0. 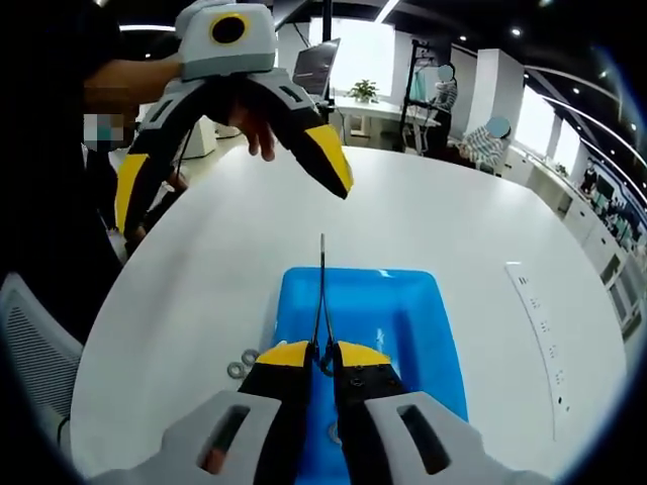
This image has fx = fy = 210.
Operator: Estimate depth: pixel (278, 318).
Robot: The camera is 5.3 in from pixel (278, 318).
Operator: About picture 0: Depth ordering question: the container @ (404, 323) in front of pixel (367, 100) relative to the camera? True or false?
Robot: true
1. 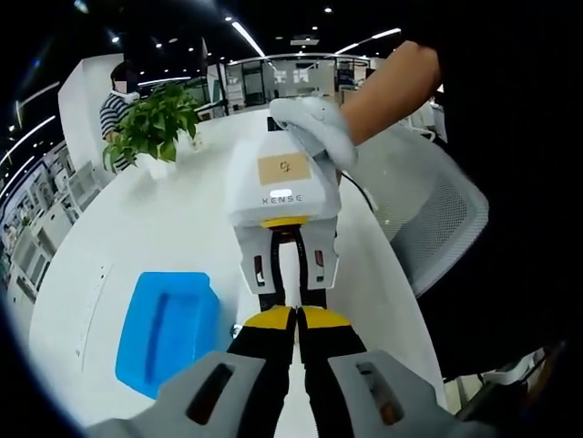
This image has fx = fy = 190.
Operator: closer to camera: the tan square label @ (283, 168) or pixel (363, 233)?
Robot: The tan square label @ (283, 168) is closer to the camera.
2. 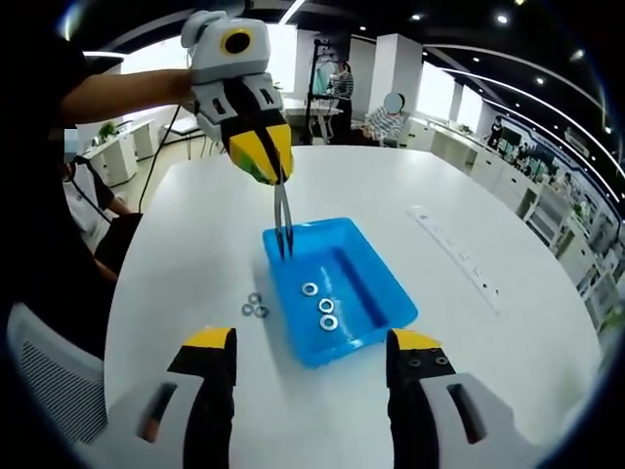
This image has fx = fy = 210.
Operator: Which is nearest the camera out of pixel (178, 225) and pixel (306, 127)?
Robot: Pixel (178, 225) is nearer the lens.
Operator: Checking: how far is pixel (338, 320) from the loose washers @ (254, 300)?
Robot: ~4.1 in
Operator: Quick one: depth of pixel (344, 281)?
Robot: That's 10.4 in.
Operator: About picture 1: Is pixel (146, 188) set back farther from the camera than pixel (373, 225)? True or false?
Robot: true
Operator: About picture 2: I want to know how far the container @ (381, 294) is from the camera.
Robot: The depth is 9.0 in.
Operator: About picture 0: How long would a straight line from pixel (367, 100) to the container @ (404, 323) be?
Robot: Roughly 119.2 in in a straight line.
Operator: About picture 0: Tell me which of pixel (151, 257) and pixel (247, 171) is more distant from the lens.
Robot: It would be pixel (247, 171).
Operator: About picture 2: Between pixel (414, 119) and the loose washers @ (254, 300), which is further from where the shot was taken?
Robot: I'd go with pixel (414, 119).
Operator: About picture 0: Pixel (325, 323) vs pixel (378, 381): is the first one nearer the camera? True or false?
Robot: false
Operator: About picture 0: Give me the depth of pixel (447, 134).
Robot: Around 67.7 in.
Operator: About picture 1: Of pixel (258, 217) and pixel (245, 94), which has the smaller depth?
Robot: Pixel (258, 217) is nearer the lens.
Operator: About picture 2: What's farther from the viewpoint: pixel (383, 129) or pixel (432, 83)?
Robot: Looks like pixel (432, 83).
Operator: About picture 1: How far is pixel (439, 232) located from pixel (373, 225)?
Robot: Roughly 5.0 in in a straight line.
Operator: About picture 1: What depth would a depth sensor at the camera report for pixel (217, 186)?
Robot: 18.7 in, roughly.
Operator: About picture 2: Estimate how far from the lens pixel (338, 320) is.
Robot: Somewhere near 8.7 in.
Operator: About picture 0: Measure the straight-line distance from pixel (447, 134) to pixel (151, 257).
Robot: It comes to 95.6 in.
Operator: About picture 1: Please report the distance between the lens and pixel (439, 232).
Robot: I'd say 8.7 in.
